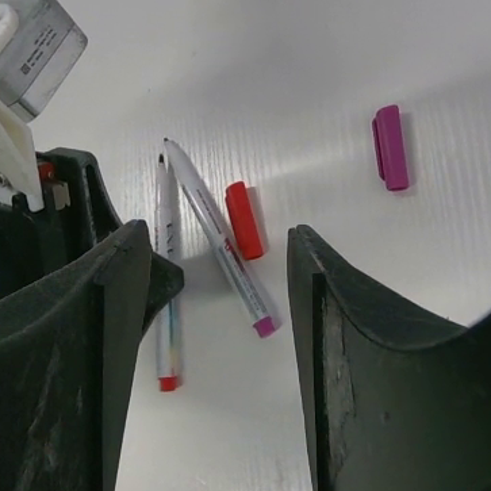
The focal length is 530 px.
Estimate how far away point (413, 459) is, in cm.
5.9
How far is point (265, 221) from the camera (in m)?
0.29
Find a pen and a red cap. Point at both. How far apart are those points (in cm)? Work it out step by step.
Pen: pixel (206, 210), depth ≈ 30.6 cm
Red cap: pixel (242, 217), depth ≈ 28.7 cm
Offset in the image plane ≈ 2.1 cm
Depth offset = 30.6 − 28.7 = 1.9 cm
Straight-line distance = √(offset in the image plane² + depth offset²) = √(2.1² + 1.9²) = 2.8 cm
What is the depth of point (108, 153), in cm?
34.7
